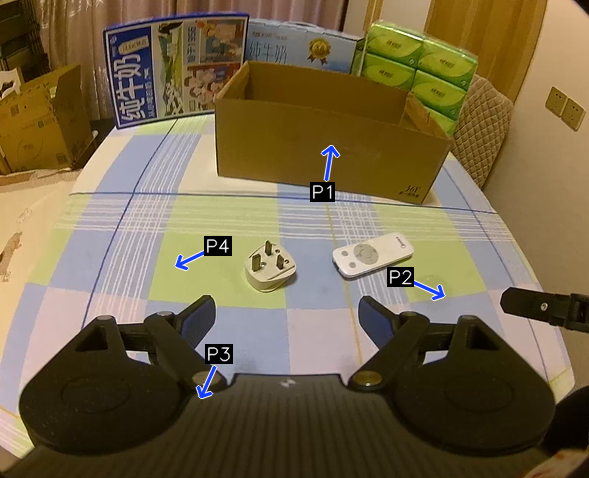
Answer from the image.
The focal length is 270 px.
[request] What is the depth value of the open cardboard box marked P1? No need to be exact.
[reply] Estimated at 35 cm.
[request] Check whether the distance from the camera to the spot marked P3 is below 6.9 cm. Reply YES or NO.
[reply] YES.
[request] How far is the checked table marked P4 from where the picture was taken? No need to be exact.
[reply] I'd estimate 29 cm.
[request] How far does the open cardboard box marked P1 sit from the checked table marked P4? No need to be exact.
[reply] About 24 cm apart.
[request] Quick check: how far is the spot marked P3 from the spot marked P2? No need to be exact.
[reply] I get 33 cm.
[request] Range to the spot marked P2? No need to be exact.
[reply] Close to 30 cm.
